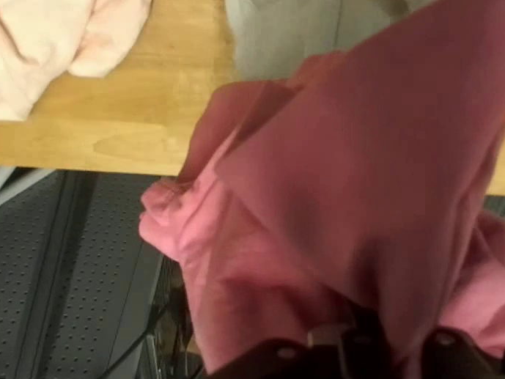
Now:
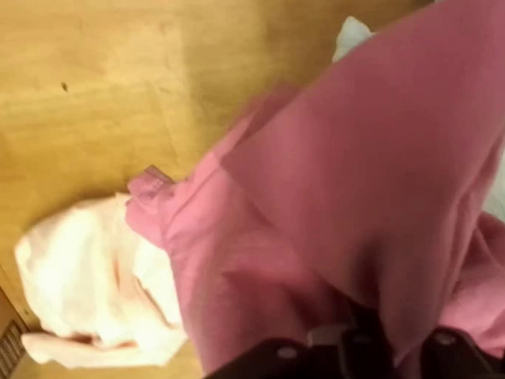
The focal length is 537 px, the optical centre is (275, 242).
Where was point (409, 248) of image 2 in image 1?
moved
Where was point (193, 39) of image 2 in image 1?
out of view
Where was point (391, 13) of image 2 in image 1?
out of view
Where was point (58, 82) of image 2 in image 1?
out of view
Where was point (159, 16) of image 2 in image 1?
out of view
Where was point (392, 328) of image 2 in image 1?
on the gripper
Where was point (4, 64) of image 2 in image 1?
out of view
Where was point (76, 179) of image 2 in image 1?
out of view
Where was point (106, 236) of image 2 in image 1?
out of view
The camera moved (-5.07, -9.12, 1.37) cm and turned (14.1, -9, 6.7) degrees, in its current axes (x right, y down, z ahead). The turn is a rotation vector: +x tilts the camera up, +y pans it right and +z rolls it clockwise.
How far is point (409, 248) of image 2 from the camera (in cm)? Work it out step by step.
In image 1: it moved, so can't triangulate
Depth by eye ~ 14.5 cm
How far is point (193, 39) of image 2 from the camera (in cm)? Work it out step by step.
In image 1: out of view, so can't triangulate
Depth by eye ~ 40.9 cm
